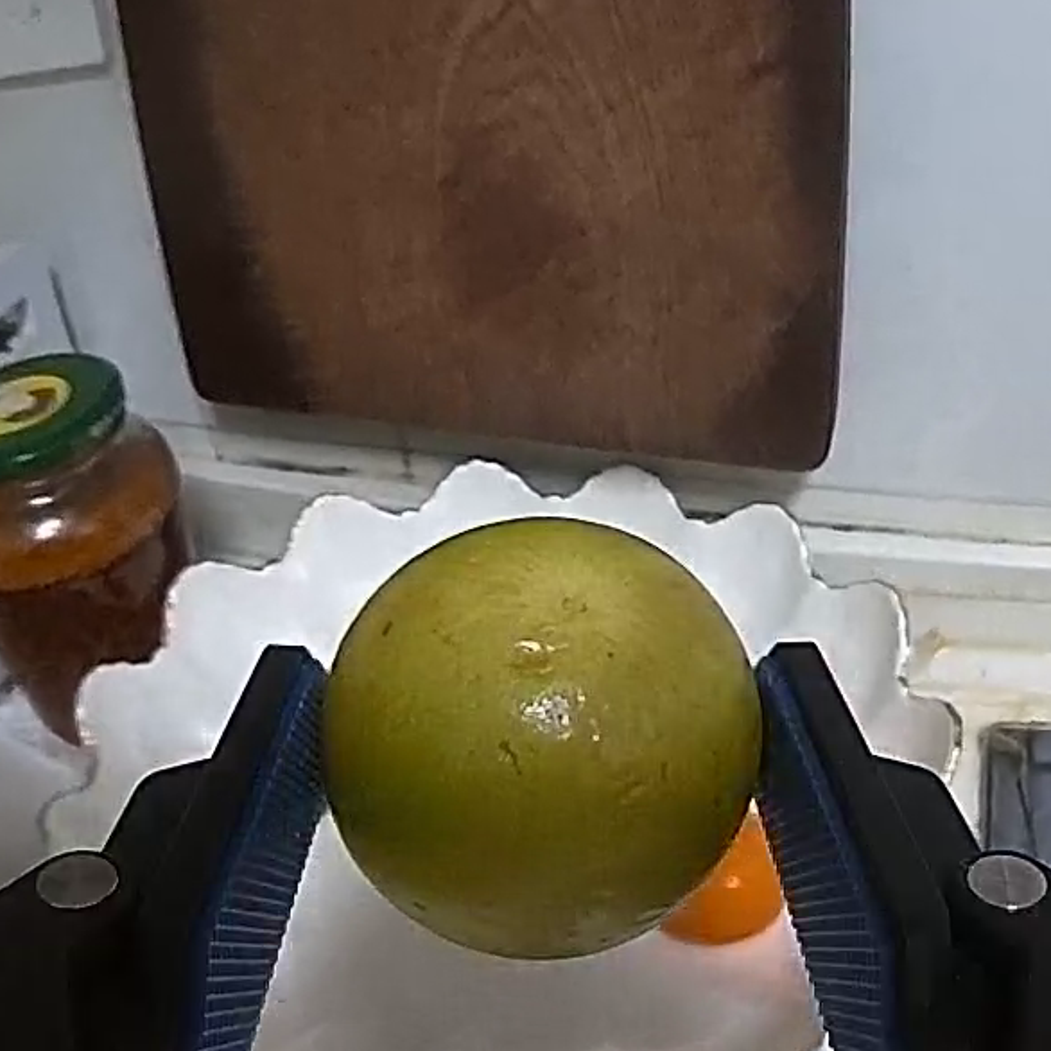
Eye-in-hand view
camera to the small orange at column 736, row 897 distance pls
Roughly is fine. 295 mm
the large yellow-green round fruit at column 537, row 711 how wide
Roughly is fine. 43 mm
